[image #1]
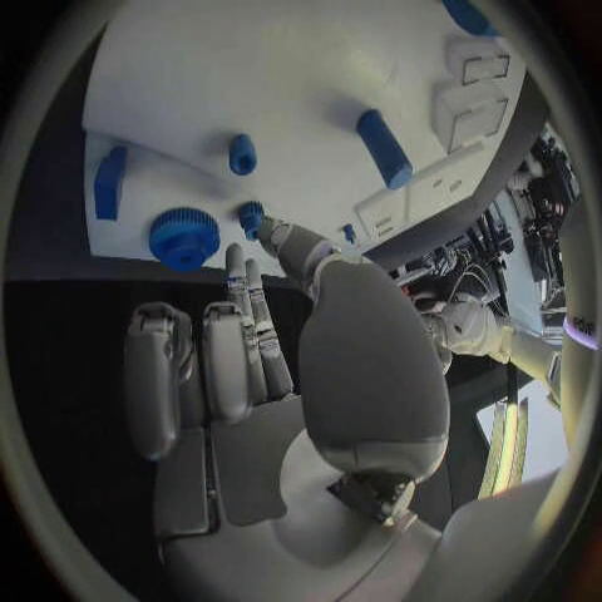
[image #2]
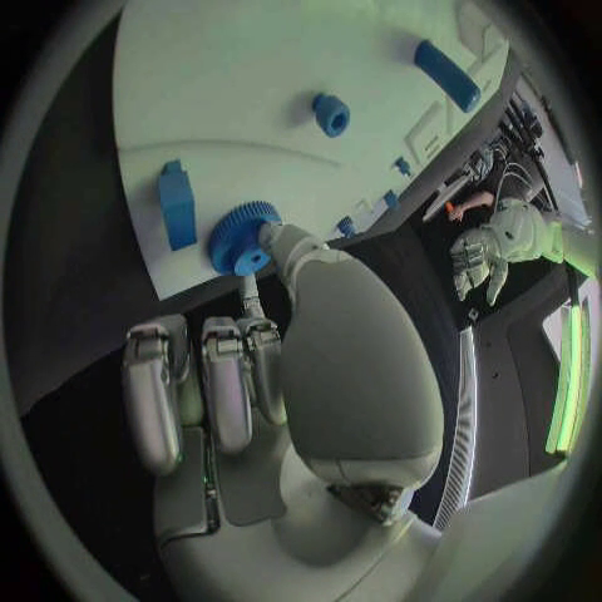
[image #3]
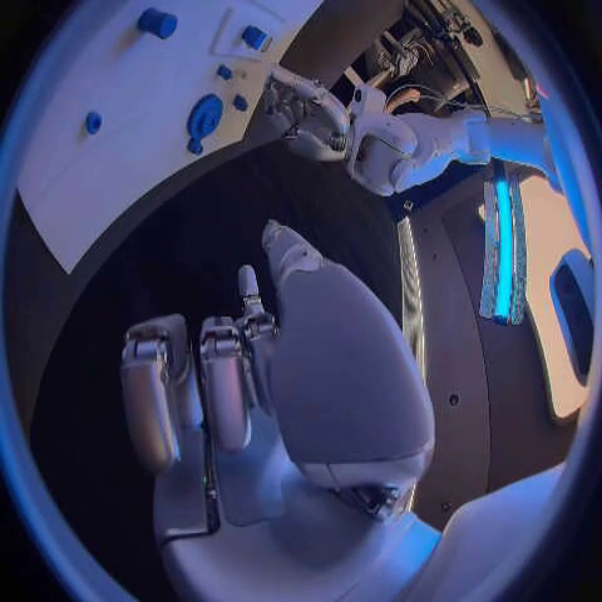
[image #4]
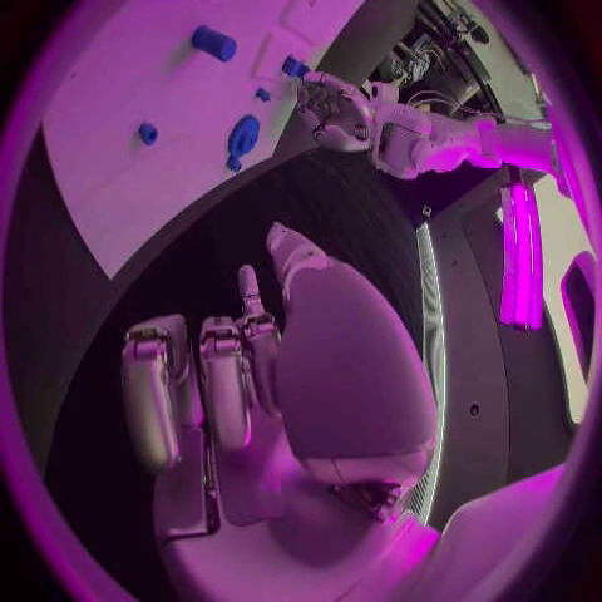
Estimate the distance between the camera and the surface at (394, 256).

146.5 cm.

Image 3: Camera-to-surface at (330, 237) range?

110.5 cm.

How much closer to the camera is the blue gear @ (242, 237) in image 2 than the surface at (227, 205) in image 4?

23.3 cm.

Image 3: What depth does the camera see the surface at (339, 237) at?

117.2 cm.

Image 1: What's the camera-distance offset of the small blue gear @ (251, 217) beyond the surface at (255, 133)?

5.5 cm.

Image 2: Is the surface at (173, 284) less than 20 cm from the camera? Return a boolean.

True

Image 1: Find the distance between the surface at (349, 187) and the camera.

13.6 cm.

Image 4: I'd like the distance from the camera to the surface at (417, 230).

219.1 cm.

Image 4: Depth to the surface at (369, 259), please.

119.9 cm.

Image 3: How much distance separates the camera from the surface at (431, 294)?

142.4 cm.

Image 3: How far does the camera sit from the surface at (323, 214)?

112.5 cm.

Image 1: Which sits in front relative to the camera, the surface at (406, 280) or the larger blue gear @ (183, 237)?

The larger blue gear @ (183, 237).

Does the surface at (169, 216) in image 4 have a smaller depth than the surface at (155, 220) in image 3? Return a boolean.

True

